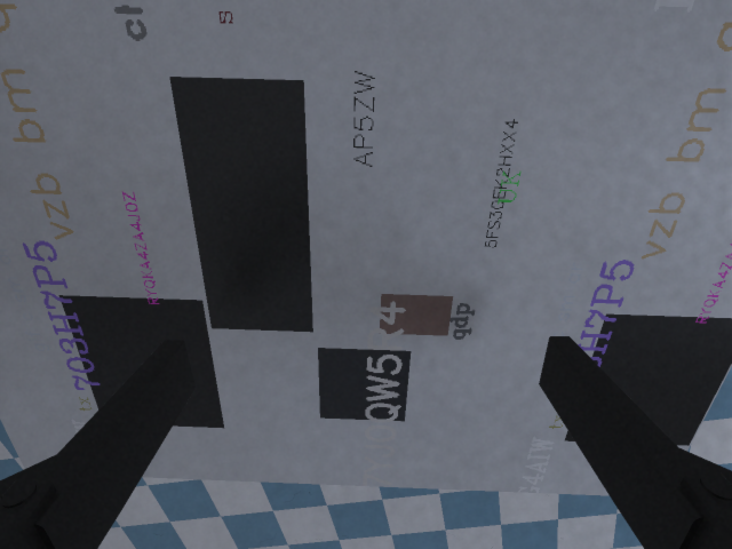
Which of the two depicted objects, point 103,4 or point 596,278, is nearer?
point 103,4

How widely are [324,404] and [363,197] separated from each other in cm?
8.8

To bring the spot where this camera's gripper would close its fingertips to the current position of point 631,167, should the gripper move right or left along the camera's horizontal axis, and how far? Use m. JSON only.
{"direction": "right", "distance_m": 0.081}

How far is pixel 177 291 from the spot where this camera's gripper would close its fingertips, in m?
0.074

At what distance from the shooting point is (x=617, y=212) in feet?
0.394

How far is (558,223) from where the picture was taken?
122 mm

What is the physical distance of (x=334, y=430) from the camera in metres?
0.161

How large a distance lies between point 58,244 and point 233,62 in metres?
0.087

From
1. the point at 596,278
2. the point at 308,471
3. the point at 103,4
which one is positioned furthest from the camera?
the point at 308,471

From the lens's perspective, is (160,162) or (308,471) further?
(308,471)

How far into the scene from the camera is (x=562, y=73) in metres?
0.105

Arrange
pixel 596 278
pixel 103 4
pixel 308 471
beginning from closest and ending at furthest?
1. pixel 103 4
2. pixel 596 278
3. pixel 308 471

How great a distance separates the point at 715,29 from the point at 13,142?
0.666 feet

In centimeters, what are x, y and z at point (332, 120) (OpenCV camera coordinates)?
(-1.0, -4.5, 11.1)

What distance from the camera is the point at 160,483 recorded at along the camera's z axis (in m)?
0.178

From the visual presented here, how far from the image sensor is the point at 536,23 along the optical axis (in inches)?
3.94

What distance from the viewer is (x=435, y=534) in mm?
189

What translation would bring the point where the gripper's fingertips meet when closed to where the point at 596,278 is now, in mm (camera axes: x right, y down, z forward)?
(79, -26, 14)

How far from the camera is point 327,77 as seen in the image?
0.349ft

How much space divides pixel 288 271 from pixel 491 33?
0.305 feet

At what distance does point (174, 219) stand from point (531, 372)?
141mm

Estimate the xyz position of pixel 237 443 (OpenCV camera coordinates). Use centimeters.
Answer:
(-5.7, 7.4, 16.6)

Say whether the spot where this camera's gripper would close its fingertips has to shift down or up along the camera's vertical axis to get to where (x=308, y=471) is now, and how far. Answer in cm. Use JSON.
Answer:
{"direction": "down", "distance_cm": 6.3}

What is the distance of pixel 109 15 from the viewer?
0.333 ft

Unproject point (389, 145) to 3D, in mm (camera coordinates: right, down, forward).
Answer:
(7, -39, 114)

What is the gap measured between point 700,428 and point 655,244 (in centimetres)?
9.2

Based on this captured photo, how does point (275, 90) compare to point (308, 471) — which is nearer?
point (275, 90)
